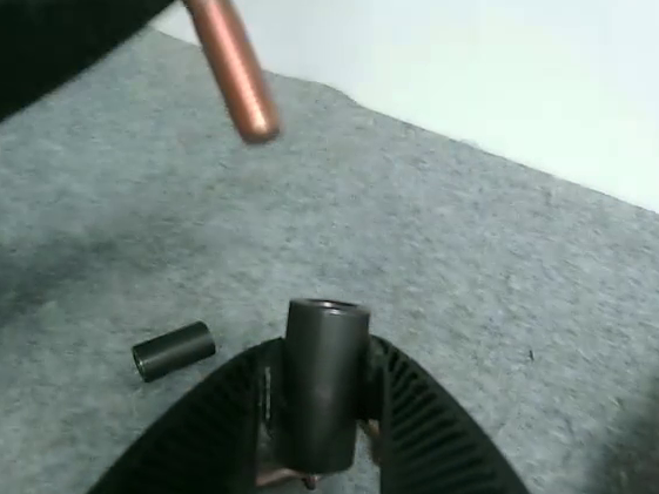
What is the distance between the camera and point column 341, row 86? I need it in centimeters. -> Around 51.3 centimeters
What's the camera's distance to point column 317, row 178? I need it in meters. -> Around 0.392 meters
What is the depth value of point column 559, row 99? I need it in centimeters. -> Around 40.6 centimeters
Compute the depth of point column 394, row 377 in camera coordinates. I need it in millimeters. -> Around 114 millimeters
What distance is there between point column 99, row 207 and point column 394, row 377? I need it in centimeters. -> Around 28.1 centimeters
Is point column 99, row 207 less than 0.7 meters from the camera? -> Yes
